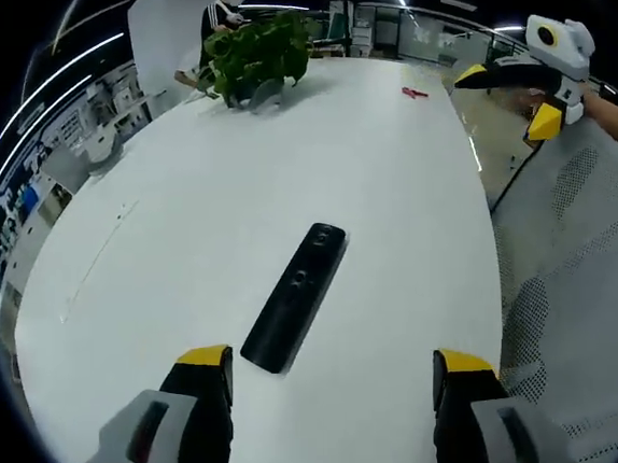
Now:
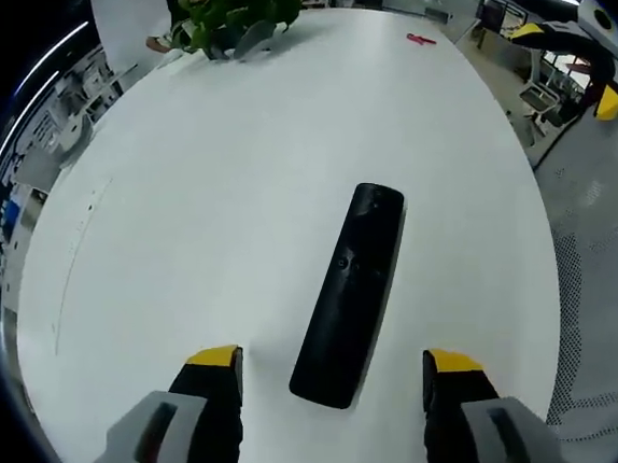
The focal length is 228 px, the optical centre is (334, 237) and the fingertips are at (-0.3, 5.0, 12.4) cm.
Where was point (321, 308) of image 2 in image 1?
[274, 306]
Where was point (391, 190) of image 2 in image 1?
[336, 228]
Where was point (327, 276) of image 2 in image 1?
[277, 287]
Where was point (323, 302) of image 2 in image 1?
[275, 302]
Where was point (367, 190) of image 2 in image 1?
[318, 228]
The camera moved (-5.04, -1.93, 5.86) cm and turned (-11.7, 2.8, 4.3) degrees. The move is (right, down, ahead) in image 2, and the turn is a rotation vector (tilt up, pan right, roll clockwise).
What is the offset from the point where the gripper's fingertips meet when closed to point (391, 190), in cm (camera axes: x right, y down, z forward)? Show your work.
In image 1: (336, 228)
Lens distortion: small
With the camera's turn undone = (336, 228) rotated by (11.7, -2.8, -4.3) degrees = (322, 181)
Parallax in x = 322 - 391 = -69 px
Pixels from centre = 322 - 334 = -12 px
Depth = (focal length * move right - pixels from centre * move ahead) / parallax = (228 * (-5.04) - (-12) * 5.86) / (-69) = (-1149.12 - (-70.32)) / (-69) = -1078.8 / (-69) = 15.6 cm
Right of the camera: about 4.1 cm
Down from the camera: about -3.4 cm
Offset = (right, down, depth) - fingertips = (4.1, -3.4, 15.6) - (-0.3, 5.0, 12.4) = (4.4, -8.4, 3.2) cm
If I closed now, would that point be between the fingertips? no
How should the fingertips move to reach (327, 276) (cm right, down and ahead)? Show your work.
In image 1: (277, 287)
Lens distortion: small
With the camera's turn undone = (277, 287) rotated by (11.7, -2.8, -4.3) degrees = (269, 244)
Parallax in x = 269 - 327 = -58 px
Pixels from centre = 269 - 334 = -65 px
Depth = (focal length * move right - pixels from centre * move ahead) / parallax = (228 * (-5.04) - (-65) * 5.86) / (-58) = (-1149.12 - (-380.9)) / (-58) = -768.22 / (-58) = 13.2 cm
Right of the camera = (x - centre x) * depth / focal length = (327 - 334) * 13.2 / 228 = -0.4 cm
Down from the camera = (y - centre y) * depth / focal length = (276 - 237) * 13.2 / 228 = 2.3 cm
Offset = (right, down, depth) - fingertips = (-0.4, 2.3, 13.2) - (-0.3, 5.0, 12.4) = (-0.1, -2.7, 0.8) cm
If I closed now, would that point be between the fingertips? no
